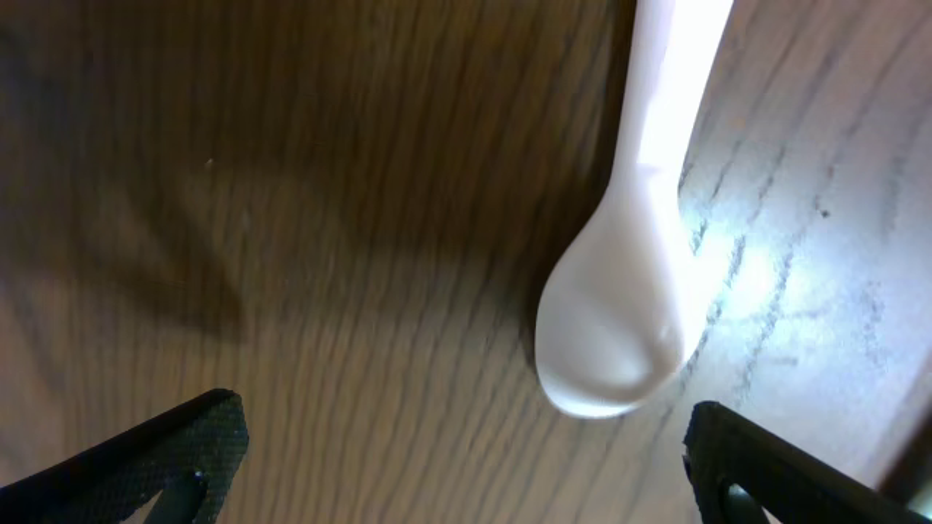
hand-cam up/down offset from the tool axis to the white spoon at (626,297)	2.4 cm up.
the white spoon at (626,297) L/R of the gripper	Right.
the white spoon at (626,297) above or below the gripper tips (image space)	Above.
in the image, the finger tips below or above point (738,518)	Above.
